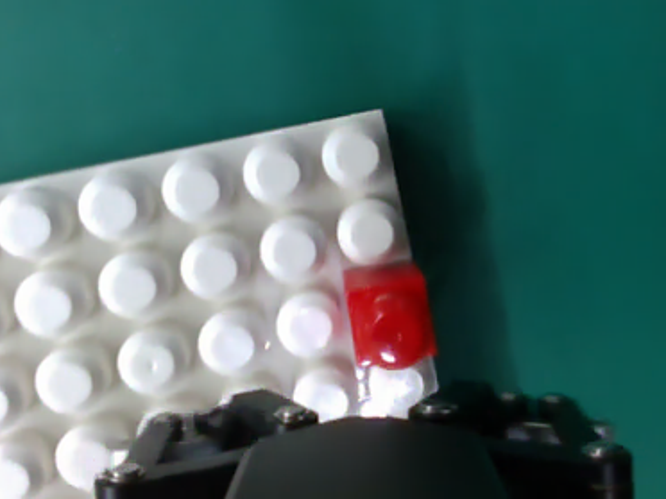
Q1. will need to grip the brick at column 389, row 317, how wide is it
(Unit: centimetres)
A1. 3.1 cm

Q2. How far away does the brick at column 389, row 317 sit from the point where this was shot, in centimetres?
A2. 30.7 cm

